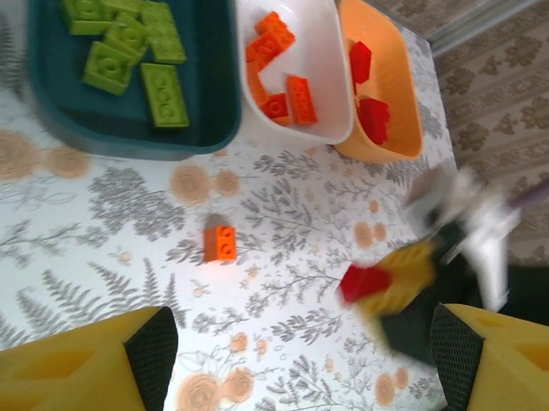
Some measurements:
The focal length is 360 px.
> How far does the hand need to go straight ahead to be even with the red lego located at (362, 282)?
Estimated 15.3 cm.
> left or right for the red lego located at (362, 282)
Confirmed: right.
> How far apart sideways are the gripper tips and the orange lego located at (220, 237), and in what direction?
Looks like 7.2 cm left.
> How much does the wrist need to advance for the fingertips to be even with the orange lego located at (220, 237)?
21.0 cm ahead.
